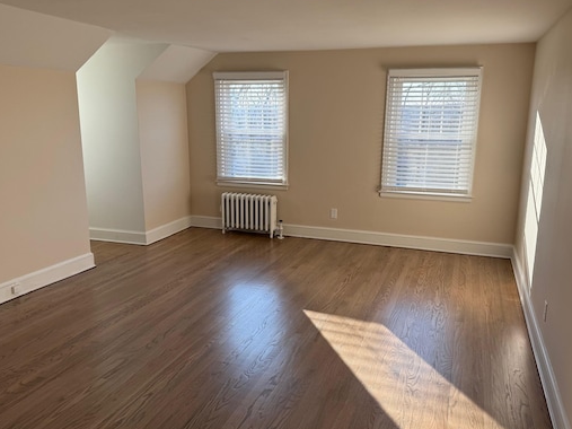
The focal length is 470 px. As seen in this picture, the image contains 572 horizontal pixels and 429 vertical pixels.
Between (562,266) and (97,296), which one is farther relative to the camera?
(97,296)

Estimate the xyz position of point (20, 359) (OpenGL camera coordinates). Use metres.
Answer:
(-1.70, -0.93, -2.99)

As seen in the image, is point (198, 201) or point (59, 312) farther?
point (198, 201)

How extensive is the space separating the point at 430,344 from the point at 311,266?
6.01ft

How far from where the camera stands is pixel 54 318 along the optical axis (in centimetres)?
359

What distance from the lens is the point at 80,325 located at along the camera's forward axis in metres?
3.48

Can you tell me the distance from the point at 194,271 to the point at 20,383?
82.5 inches

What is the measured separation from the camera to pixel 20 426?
234cm

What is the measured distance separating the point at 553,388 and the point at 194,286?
288 cm

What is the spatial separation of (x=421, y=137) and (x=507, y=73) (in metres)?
1.03

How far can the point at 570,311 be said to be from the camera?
7.61 ft

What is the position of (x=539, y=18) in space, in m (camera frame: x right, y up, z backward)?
(1.83, 1.41, -3.44)

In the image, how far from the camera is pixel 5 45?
3484 millimetres

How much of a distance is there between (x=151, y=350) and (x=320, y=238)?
319cm

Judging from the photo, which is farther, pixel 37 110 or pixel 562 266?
pixel 37 110

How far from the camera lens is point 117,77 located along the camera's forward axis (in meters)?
5.25

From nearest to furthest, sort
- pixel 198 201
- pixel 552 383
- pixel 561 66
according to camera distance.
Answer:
pixel 552 383, pixel 561 66, pixel 198 201

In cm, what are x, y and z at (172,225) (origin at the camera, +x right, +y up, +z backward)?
(-147, -14, -606)

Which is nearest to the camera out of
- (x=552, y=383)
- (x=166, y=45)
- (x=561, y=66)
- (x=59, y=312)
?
(x=552, y=383)

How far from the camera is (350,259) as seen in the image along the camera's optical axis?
512 cm

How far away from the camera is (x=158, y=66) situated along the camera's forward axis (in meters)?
5.20

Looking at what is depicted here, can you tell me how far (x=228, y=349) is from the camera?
312cm

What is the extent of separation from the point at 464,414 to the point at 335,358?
0.84m
